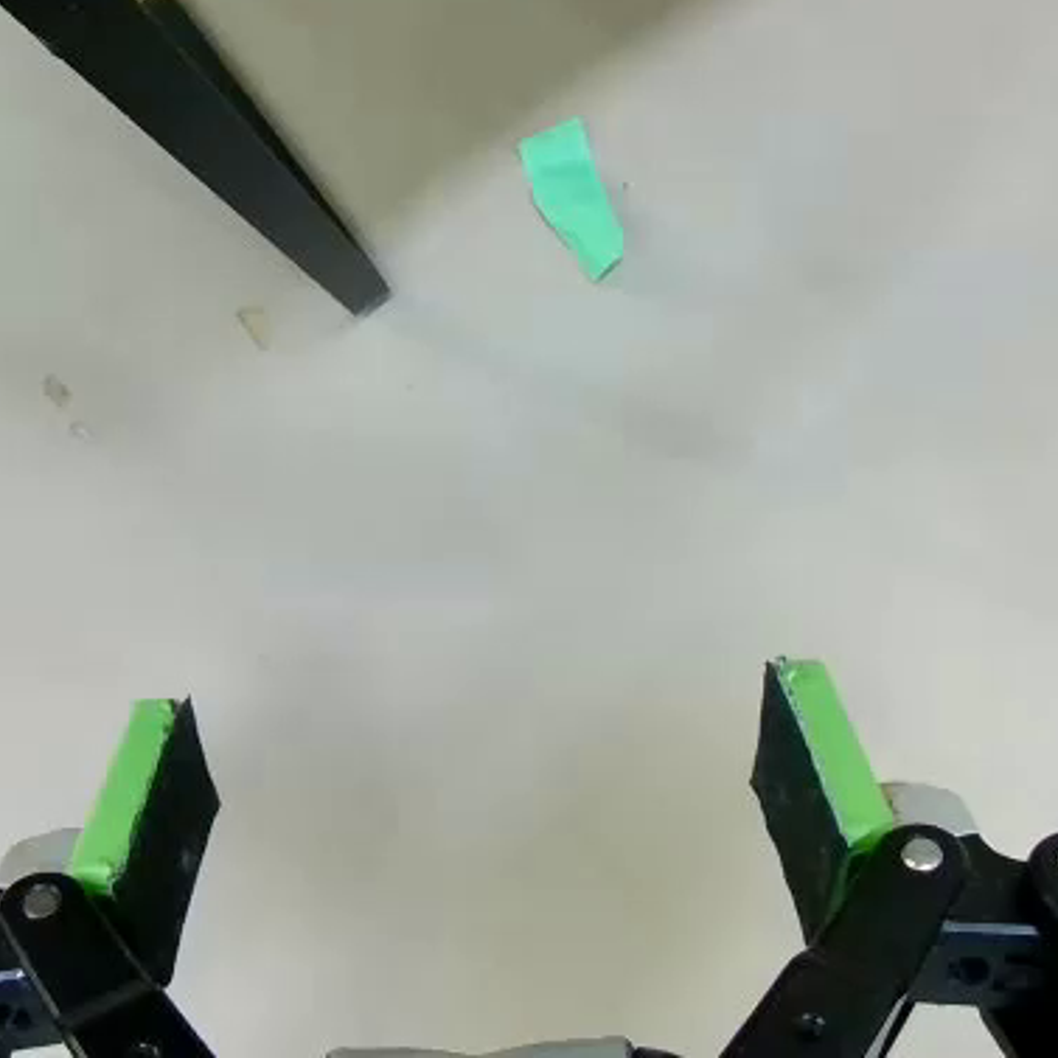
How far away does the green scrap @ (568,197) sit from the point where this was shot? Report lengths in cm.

24.6 cm

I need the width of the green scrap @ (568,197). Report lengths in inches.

0.7 in

